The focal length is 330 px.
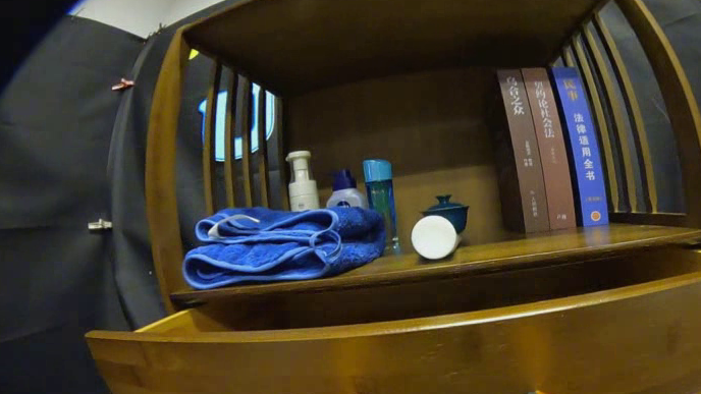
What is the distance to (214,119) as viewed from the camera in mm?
424

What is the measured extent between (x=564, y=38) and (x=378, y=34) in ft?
0.99

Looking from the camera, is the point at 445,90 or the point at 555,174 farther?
the point at 445,90

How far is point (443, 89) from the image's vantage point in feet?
1.91

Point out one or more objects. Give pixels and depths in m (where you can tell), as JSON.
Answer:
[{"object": "small blue-capped bottle", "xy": [344, 189], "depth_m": 0.505}, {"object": "wooden drawer", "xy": [447, 360], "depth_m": 0.115}, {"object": "small dark lidded pot", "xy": [447, 211]}, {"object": "folded blue towel", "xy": [279, 243], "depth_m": 0.286}, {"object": "white pump bottle", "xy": [302, 182], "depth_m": 0.500}]

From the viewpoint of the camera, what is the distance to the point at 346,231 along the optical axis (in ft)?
1.00

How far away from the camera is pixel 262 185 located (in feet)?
1.78

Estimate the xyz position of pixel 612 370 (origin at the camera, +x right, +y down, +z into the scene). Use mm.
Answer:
(113, 85, 93)

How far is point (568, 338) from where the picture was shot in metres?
0.10

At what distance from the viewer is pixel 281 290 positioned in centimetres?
25.6

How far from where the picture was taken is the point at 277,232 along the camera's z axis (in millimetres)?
296

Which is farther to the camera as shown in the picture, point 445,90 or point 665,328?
point 445,90

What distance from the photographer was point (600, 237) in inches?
9.29

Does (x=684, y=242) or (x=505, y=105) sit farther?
(x=505, y=105)

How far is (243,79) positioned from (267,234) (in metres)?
0.38

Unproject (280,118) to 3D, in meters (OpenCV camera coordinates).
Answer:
(-0.144, -0.180, 0.638)

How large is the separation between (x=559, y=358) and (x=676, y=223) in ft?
0.88

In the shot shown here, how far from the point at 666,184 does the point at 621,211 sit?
0.50 m
